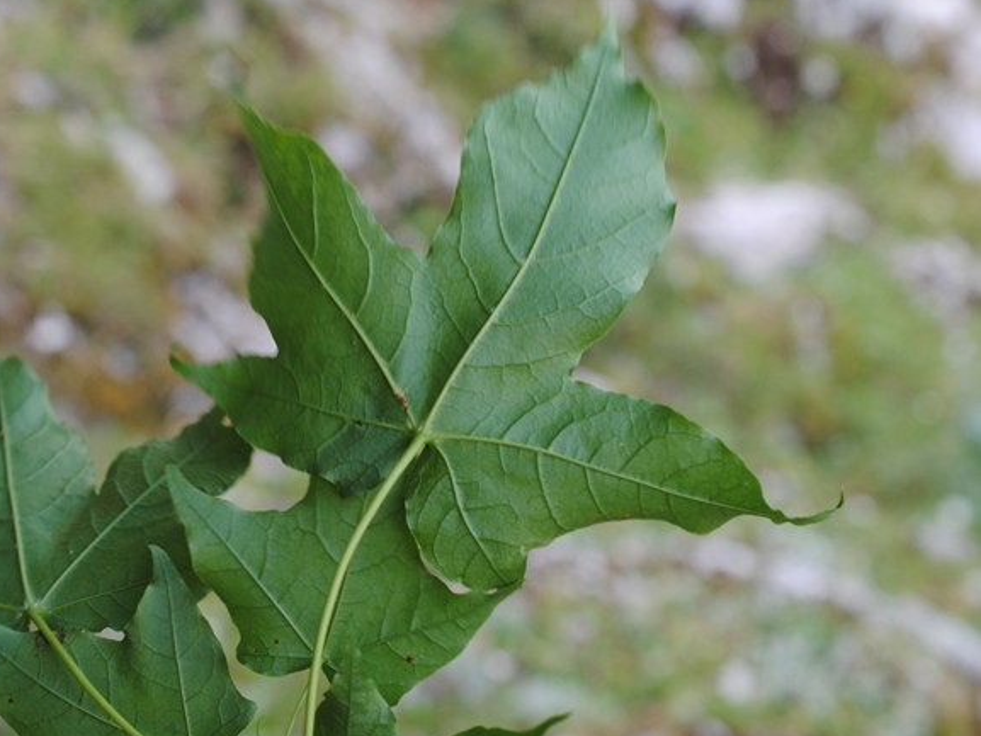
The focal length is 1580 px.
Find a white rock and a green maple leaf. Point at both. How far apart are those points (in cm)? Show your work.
White rock: pixel (769, 225), depth ≈ 162.7 cm
Green maple leaf: pixel (478, 332), depth ≈ 24.2 cm
Offset across the image ≈ 40.2 cm
Depth offset = 162.7 − 24.2 = 138.5 cm
Distance = √(offset across the image² + depth offset²) = √(40.2² + 138.5²) = 144.2 cm
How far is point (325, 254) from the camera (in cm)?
23.5
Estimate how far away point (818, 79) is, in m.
1.942
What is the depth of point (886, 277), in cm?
161.5
